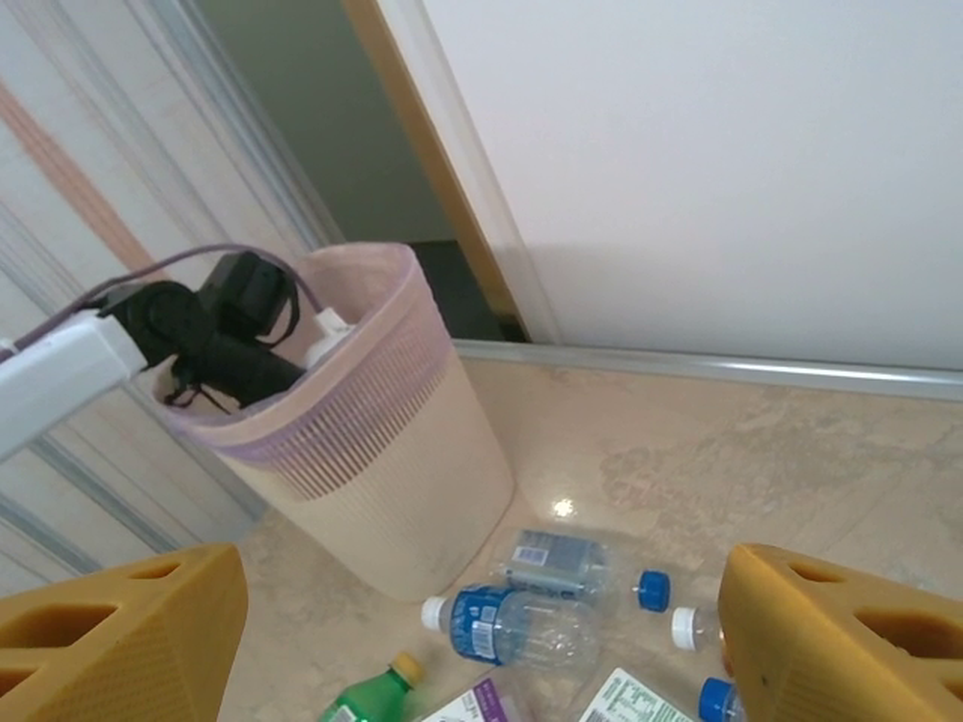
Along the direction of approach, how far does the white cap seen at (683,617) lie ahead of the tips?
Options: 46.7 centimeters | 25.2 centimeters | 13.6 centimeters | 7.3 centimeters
25.2 centimeters
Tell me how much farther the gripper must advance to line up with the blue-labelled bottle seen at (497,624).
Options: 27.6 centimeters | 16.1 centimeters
27.6 centimeters
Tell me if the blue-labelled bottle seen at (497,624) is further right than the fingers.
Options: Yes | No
Yes
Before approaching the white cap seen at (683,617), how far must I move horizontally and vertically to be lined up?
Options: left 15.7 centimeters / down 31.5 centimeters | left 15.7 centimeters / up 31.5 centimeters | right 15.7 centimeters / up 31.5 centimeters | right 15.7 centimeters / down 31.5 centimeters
right 15.7 centimeters / down 31.5 centimeters
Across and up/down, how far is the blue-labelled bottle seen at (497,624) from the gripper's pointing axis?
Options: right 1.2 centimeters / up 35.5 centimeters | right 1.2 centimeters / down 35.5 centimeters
right 1.2 centimeters / down 35.5 centimeters
